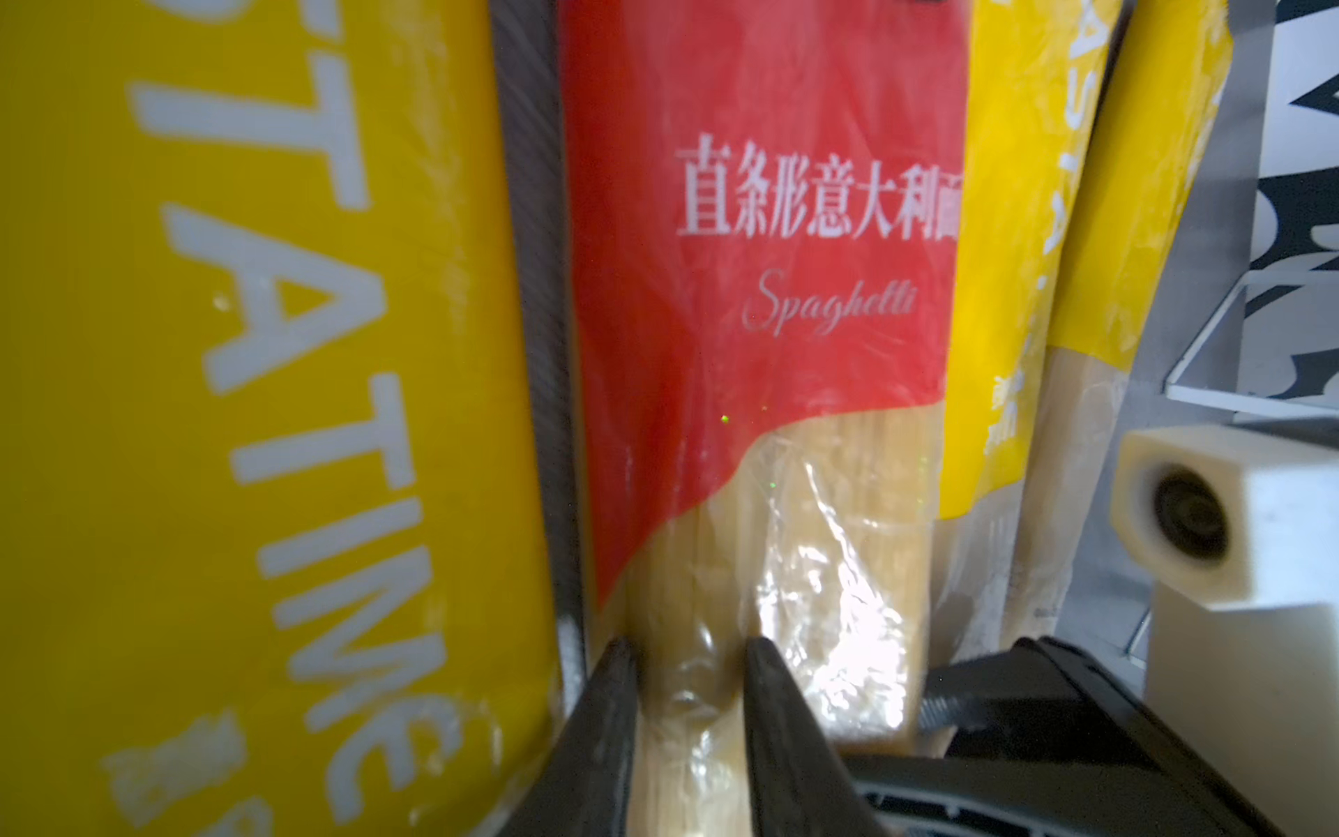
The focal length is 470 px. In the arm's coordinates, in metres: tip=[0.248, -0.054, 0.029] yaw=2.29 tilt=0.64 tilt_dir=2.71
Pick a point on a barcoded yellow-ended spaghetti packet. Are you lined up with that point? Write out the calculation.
Barcoded yellow-ended spaghetti packet: at (276, 600)
Going straight down, the gripper lands at: (682, 670)
Error right in the picture ≈ -0.057 m
Error up in the picture ≈ 0.040 m
Picture right, in the arm's axes = (cos(yaw), sin(yaw)) = (cos(2.29), sin(2.29)) = (-0.659, 0.752)
Picture up, in the arm's axes = (-sin(yaw), cos(yaw)) = (-0.752, -0.659)
Move = error right × picture right + error up × picture up = -0.057 × (-0.659, 0.752) + 0.040 × (-0.752, -0.659) = (0.007, -0.069) m
Goal = tip + move = (0.248, -0.054) + (0.007, -0.069) = (0.255, -0.123) m
Length of the move = √(0.007² + (-0.069)²) = 0.069 m
Lined up (within 0.02 m)? 0.069 ≥ 0.02, so no
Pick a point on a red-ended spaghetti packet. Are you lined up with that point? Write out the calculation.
Red-ended spaghetti packet: at (764, 123)
Going straight down, the gripper lands at: (682, 670)
Error right in the picture ≈ 0.006 m
Error up in the picture ≈ 0.092 m
Picture right, in the arm's axes = (cos(yaw), sin(yaw)) = (cos(2.29), sin(2.29)) = (-0.659, 0.752)
Picture up, in the arm's axes = (-sin(yaw), cos(yaw)) = (-0.752, -0.659)
Move = error right × picture right + error up × picture up = 0.006 × (-0.659, 0.752) + 0.092 × (-0.752, -0.659) = (-0.073, -0.056) m
Goal = tip + move = (0.248, -0.054) + (-0.073, -0.056) = (0.175, -0.110) m
Length of the move = √((-0.073)² + (-0.056)²) = 0.092 m
Lined up (within 0.02 m)? 0.092 ≥ 0.02, so no
